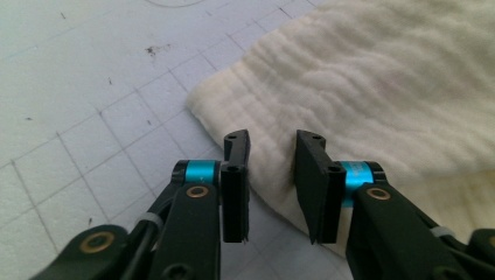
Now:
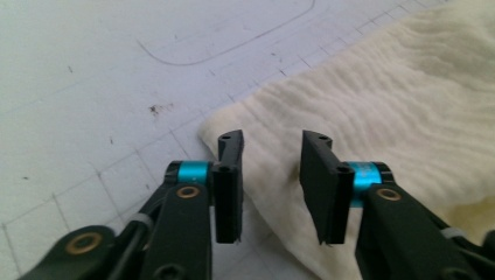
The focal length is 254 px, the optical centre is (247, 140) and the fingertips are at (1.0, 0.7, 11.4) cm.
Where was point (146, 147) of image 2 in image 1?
[145, 86]
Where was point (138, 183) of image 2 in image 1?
[139, 120]
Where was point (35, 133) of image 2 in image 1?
[34, 77]
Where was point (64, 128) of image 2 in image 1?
[62, 72]
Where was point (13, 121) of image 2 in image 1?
[11, 67]
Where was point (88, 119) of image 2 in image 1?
[85, 63]
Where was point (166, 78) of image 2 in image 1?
[161, 21]
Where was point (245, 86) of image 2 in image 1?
[244, 25]
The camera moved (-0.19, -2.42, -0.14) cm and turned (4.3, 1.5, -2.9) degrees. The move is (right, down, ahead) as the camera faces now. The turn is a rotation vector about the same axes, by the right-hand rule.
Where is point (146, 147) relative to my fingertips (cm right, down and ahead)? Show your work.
Match in image 1: (145, 86)
Lens distortion: small
Without the rotation = (145, 86) rotated by (-4.3, -1.5, 2.9) degrees = (141, 100)
Disparity in y = 100 − 147 = -47 px
Pixels from centre = 100 − 140 = -40 px
Depth = (focal length × move down − pixels from centre × move ahead) ÷ disparity = (254 × (-2.42) − (-40) × (-0.14)) ÷ (-47) = (-614.68 − 5.6) ÷ (-47) = -620.28 ÷ (-47) = 13.2 cm
Right of the camera = (x − centre x) × depth ÷ focal length = (146 − 247) × 13.2 ÷ 254 = -5.2 cm
Down from the camera = (y − centre y) × depth ÷ focal length = (147 − 140) × 13.2 ÷ 254 = 0.4 cm
Offset = (right, down, depth) − fingertips = (-5.2, 0.4, 13.2) − (1.0, 0.7, 11.4) = (-6.2, -0.3, 1.8) cm
Between the fingers? no
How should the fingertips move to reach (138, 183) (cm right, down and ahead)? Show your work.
Match in image 1: (139, 120)
Lens distortion: small
Without the rotation = (139, 120) rotated by (-4.3, -1.5, 2.9) degrees = (132, 133)
Disparity in y = 133 − 183 = -50 px
Pixels from centre = 133 − 140 = -7 px
Depth = (focal length × move down − pixels from centre × move ahead) ÷ disparity = (254 × (-2.42) − (-7) × (-0.14)) ÷ (-50) = (-614.68 − 0.98) ÷ (-50) = -615.66 ÷ (-50) = 12.3 cm
Right of the camera = (x − centre x) × depth ÷ focal length = (138 − 247) × 12.3 ÷ 254 = -5.3 cm
Down from the camera = (y − centre y) × depth ÷ focal length = (183 − 140) × 12.3 ÷ 254 = 2.1 cm
Offset = (right, down, depth) − fingertips = (-5.3, 2.1, 12.3) − (1.0, 0.7, 11.4) = (-6.3, 1.4, 0.9) cm
Between the fingers? no
